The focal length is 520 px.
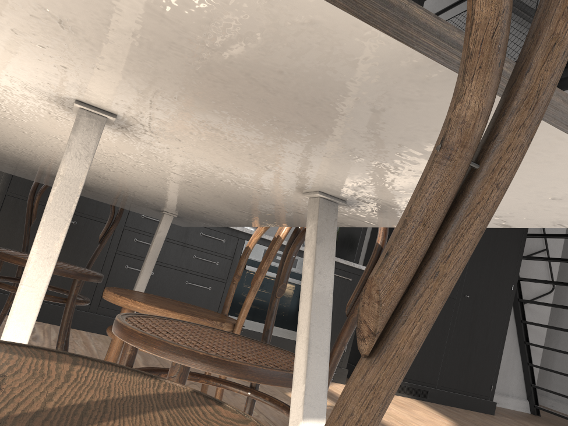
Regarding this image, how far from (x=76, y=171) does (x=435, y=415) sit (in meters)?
3.74

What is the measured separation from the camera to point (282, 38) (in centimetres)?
36

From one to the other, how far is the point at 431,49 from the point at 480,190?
4.4 inches

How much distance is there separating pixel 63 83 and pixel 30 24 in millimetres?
160

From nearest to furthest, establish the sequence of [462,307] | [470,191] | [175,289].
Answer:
[470,191]
[175,289]
[462,307]

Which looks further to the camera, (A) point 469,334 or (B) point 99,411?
(A) point 469,334

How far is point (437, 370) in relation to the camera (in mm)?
4515

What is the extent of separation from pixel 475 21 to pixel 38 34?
1.30 feet

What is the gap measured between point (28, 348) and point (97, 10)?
14.9 inches

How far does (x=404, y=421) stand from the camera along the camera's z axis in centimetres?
324

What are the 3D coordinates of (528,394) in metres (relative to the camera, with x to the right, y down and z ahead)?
(2.73, 2.04, 5.76)

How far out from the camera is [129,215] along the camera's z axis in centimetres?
347

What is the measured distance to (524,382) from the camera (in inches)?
228

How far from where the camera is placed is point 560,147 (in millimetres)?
407

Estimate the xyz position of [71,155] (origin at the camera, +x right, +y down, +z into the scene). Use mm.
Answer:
(-286, -78, 700)

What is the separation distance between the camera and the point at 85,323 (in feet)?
10.9

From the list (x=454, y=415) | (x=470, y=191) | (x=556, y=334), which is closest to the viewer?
(x=470, y=191)

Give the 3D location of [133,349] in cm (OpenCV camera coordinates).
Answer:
(-32, 29, 111)

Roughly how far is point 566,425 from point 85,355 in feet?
17.4

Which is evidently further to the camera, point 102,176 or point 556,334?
point 556,334

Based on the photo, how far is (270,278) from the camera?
3883 millimetres

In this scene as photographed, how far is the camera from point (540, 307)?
5.92m

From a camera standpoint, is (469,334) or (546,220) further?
(469,334)
